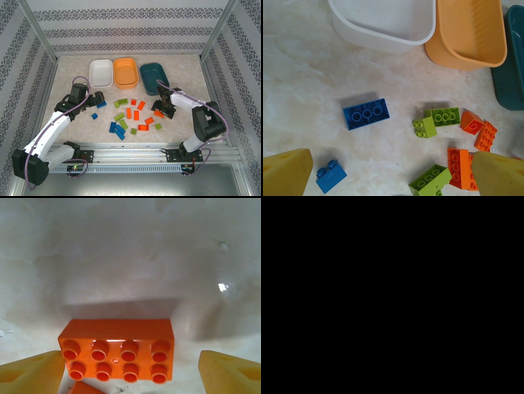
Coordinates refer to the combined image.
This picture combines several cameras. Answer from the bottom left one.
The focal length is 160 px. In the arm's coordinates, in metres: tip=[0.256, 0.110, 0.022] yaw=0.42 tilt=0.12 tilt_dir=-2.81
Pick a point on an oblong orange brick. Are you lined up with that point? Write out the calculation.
Oblong orange brick: at (118, 354)
Spot straight below the gripper: (131, 358)
Offset right in the picture: about -0.007 m
Offset up in the picture: about 0.004 m
Picture right, in the arm's axes = (cos(yaw), sin(yaw)) = (cos(0.42), sin(0.42)) = (0.913, 0.408)
Picture up, in the arm's axes = (-sin(yaw), cos(yaw)) = (-0.408, 0.913)
Move = offset right * picture right + offset up * picture up = -0.007 * (0.913, 0.408) + 0.004 * (-0.408, 0.913) = (-0.008, 0.001) m
New position = tip + move = (0.256, 0.110) + (-0.008, 0.001) = (0.248, 0.111) m
Distance to move = sqrt((-0.008)^2 + 0.001^2) = 0.008 m
Lined up (within 0.02 m)? 0.008 < 0.02, so yes
